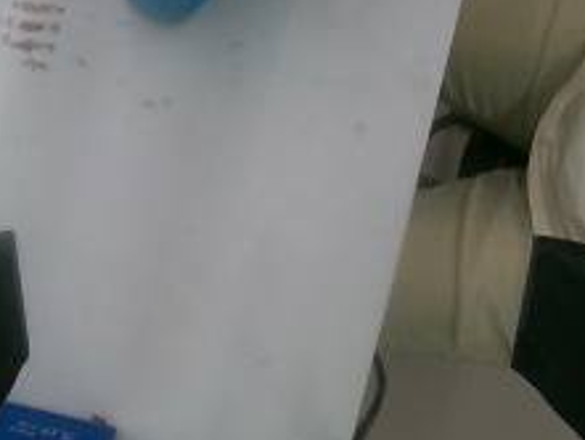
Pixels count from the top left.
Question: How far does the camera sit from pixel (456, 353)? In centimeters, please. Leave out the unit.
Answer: 49.7

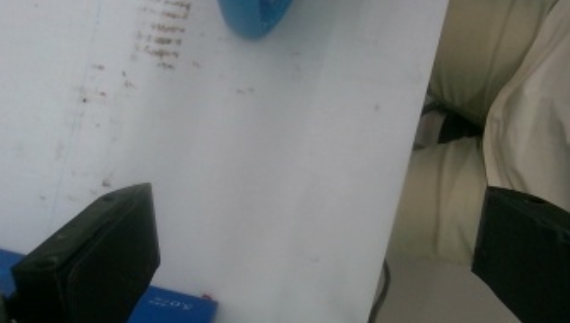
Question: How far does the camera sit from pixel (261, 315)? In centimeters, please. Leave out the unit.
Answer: 32.4

